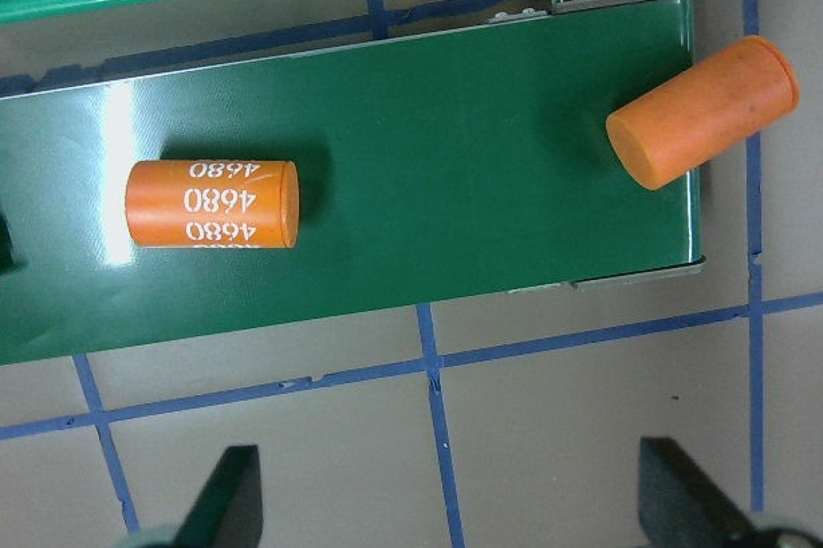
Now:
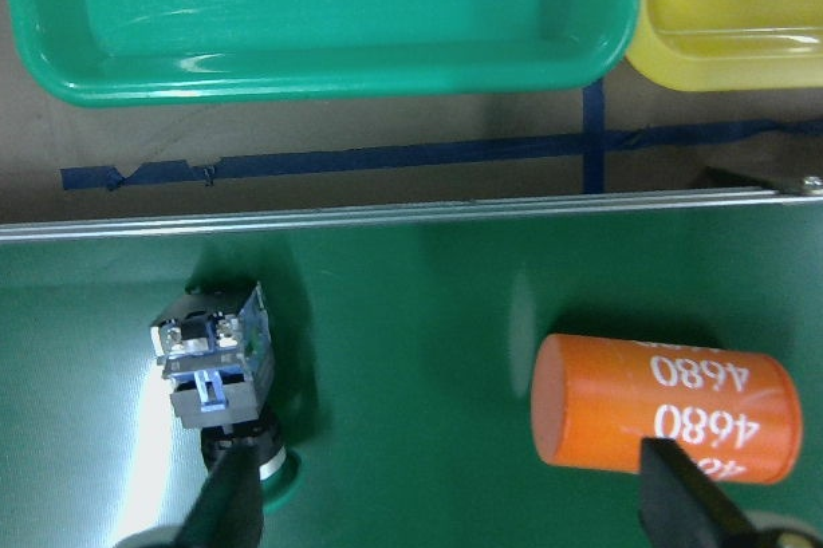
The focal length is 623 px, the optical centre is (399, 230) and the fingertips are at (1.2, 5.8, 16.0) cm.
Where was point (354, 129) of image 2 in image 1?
[198, 27]
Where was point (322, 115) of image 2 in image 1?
[172, 17]
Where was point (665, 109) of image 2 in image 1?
out of view
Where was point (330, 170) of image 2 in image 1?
[185, 60]
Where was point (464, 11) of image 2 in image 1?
out of view
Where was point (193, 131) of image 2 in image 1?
[81, 43]
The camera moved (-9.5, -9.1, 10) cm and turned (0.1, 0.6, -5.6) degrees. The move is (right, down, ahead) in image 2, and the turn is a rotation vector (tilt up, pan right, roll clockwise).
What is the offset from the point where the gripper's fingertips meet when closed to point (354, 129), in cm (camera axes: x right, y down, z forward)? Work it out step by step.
In image 1: (198, 27)
Lens distortion: small
Corrected for the turn = (198, 27) rotated by (-0.1, -0.6, 5.6) degrees = (212, 9)
Disparity in x = 212 − 354 = -142 px
Pixels from centre = 212 − 399 = -187 px
Depth = (focal length × move right − pixels from centre × move ahead) / disparity = (623 × (-9.5) − (-187) × 10) / (-142) = (-5918.5 − (-1870)) / (-142) = -4048.5 / (-142) = 28.5 cm
Right of the camera = (x − centre x) × depth / focal length = (354 − 399) × 28.5 / 623 = -2.1 cm
Down from the camera = (y − centre y) × depth / focal length = (129 − 230) × 28.5 / 623 = -4.6 cm
From the fingertips = (right, down, depth) − fingertips = (-2.1, -4.6, 28.5) − (1.2, 5.8, 16.0) = (-3.3, -10.4, 12.5) cm
Between the fingers? no
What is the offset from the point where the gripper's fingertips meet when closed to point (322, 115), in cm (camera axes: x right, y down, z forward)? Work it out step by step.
In image 1: (172, 17)
Lens distortion: small
Corrected for the turn = (172, 17) rotated by (-0.1, -0.6, 5.6) degrees = (187, -4)
Disparity in x = 187 − 322 = -135 px
Pixels from centre = 187 − 399 = -212 px
Depth = (focal length × move right − pixels from centre × move ahead) / disparity = (623 × (-9.5) − (-212) × 10) / (-135) = (-5918.5 − (-2120)) / (-135) = -3798.5 / (-135) = 28.1 cm
Right of the camera = (x − centre x) × depth / focal length = (322 − 399) × 28.1 / 623 = -3.5 cm
Down from the camera = (y − centre y) × depth / focal length = (115 − 230) × 28.1 / 623 = -5.2 cm
From the fingertips = (right, down, depth) − fingertips = (-3.5, -5.2, 28.1) − (1.2, 5.8, 16.0) = (-4.7, -11.0, 12.1) cm
Between the fingers? no
